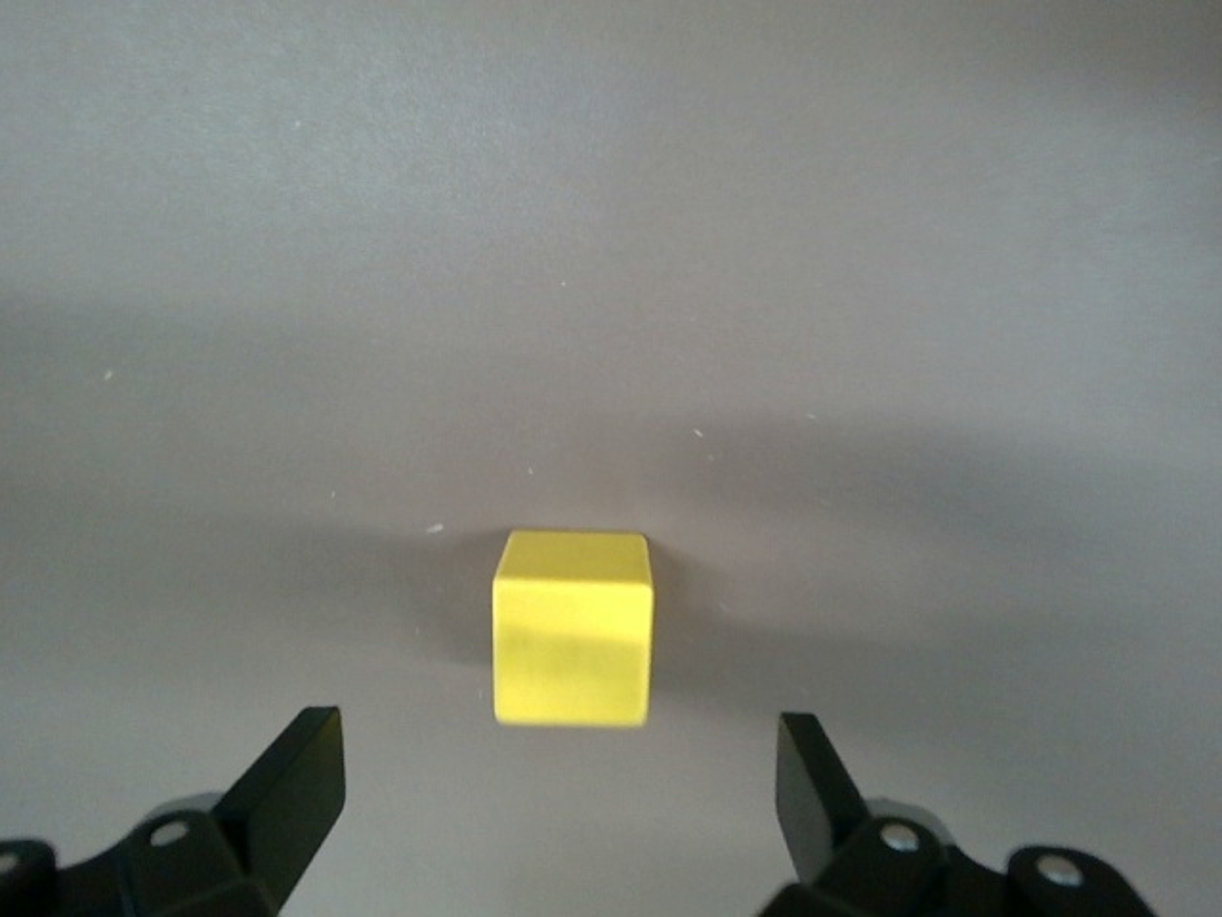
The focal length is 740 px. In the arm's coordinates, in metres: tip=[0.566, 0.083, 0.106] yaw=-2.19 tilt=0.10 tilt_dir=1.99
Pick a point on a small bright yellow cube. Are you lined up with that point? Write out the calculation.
Small bright yellow cube: pixel (569, 591)
Where the gripper would land: (589, 613)
Error right in the image ~ -0.005 m
Error up in the image ~ 0.007 m
Image right, in the arm's axes = (cos(yaw), sin(yaw)) = (cos(-2.19), sin(-2.19)) = (-0.580, -0.814)
Image up, in the arm's axes = (-sin(yaw), cos(yaw)) = (0.814, -0.580)
Move = error right * image right + error up * image up = -0.005 * (-0.580, -0.814) + 0.007 * (0.814, -0.580) = (0.009, 0.000) m
Goal = tip + move = (0.566, 0.083) + (0.009, 0.000) = (0.575, 0.083) m
Length of the move = sqrt(0.009**2 + 0.000**2) = 0.009 m
Lined up (within 0.02 m)? 0.009 < 0.02, so yes
